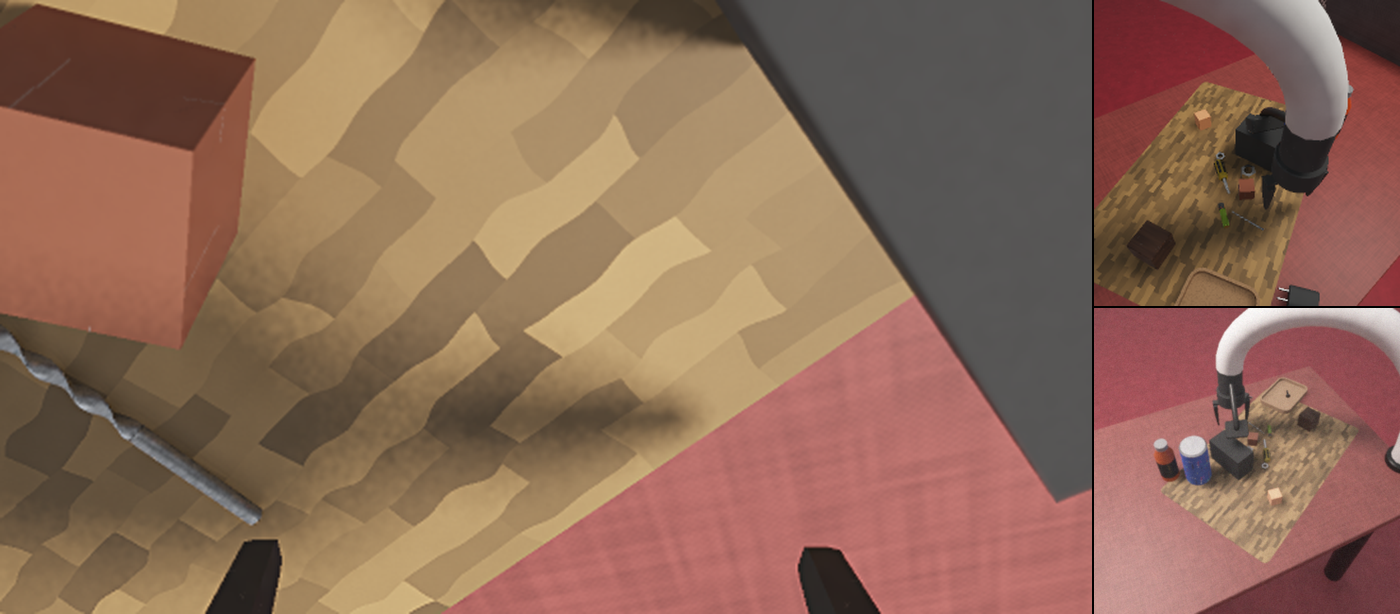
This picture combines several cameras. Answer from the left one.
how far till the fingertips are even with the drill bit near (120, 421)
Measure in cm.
2.5 cm
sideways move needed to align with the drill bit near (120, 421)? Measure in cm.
7.0 cm left
